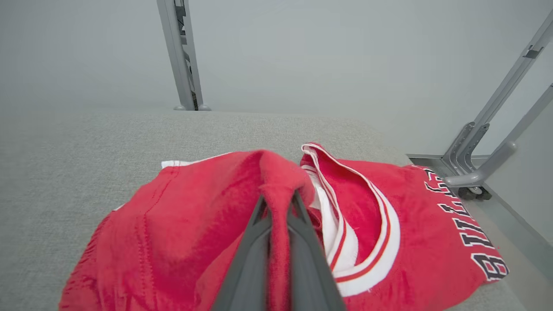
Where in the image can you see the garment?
[182,224]

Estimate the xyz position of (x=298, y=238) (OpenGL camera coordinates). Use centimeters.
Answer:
(0.7, -2.2, -7.0)

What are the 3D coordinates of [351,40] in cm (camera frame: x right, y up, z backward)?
(20.4, 35.8, -57.6)

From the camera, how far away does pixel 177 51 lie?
0.558 meters

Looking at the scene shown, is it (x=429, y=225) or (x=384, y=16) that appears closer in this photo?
(x=429, y=225)

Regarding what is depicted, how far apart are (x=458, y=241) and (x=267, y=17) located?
1.947ft

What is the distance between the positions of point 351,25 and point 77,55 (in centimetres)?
71.4

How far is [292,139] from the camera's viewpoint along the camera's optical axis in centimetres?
32.8

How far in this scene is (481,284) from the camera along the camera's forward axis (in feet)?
0.633

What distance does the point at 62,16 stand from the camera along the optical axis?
469 millimetres

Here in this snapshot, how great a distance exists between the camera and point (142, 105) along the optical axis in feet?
2.076

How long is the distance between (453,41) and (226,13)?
2.091ft

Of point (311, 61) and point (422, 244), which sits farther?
point (311, 61)

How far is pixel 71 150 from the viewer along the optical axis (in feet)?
0.847

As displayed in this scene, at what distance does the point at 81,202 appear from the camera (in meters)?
0.201

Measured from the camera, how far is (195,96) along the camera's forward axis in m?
0.651

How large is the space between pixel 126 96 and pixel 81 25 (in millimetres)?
186
